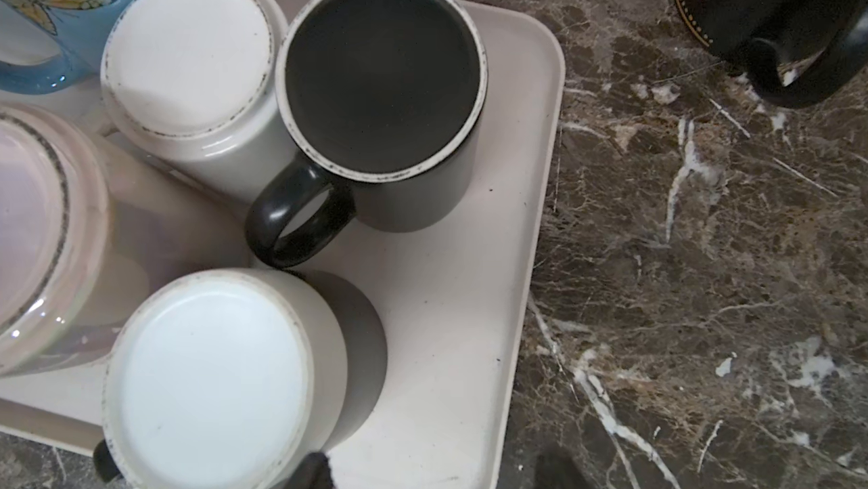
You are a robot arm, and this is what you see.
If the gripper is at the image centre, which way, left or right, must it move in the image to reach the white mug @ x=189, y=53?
Left.

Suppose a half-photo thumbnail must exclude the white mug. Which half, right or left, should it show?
Right.

